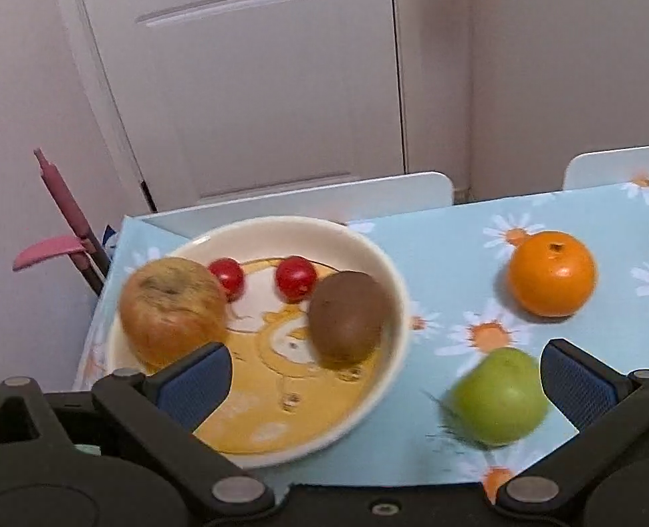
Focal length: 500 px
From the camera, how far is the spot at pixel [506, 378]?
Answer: 24 centimeters.
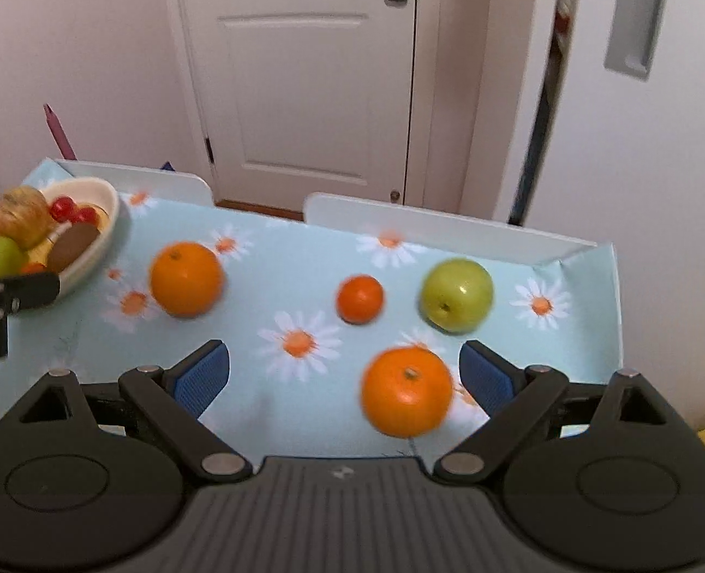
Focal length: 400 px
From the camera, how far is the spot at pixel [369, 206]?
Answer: 35 centimeters.
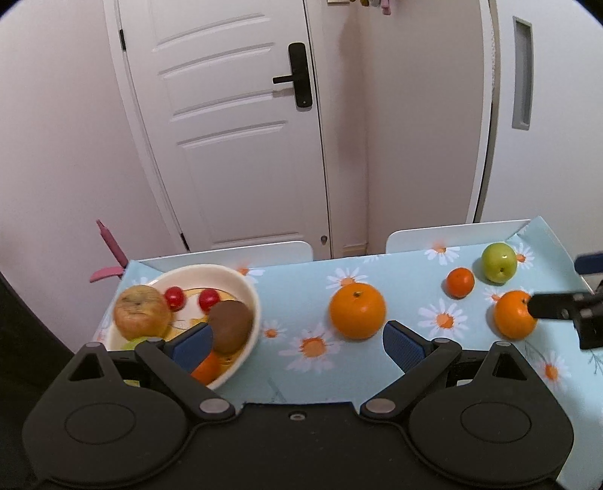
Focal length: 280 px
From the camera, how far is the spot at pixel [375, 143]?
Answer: 99 centimeters.
